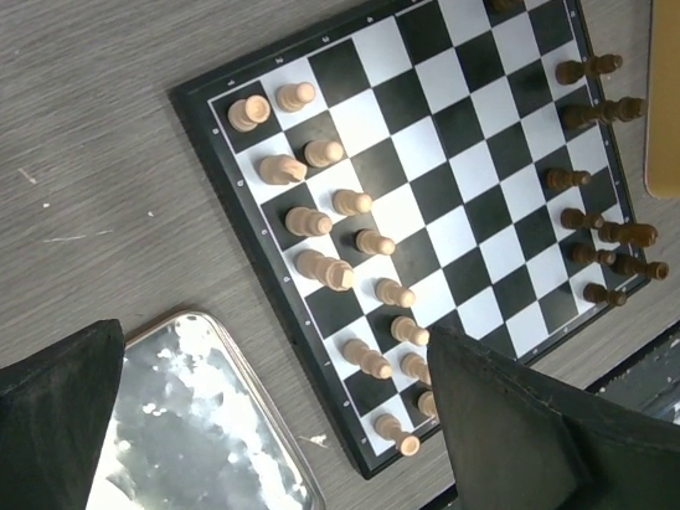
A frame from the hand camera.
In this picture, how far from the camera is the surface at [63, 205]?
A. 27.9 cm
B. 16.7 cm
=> A
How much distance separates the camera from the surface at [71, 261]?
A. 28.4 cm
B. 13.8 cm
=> A
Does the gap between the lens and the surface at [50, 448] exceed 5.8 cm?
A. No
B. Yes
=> B
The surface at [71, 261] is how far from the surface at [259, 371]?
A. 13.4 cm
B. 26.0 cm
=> A
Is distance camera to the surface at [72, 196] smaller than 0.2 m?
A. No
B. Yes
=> A
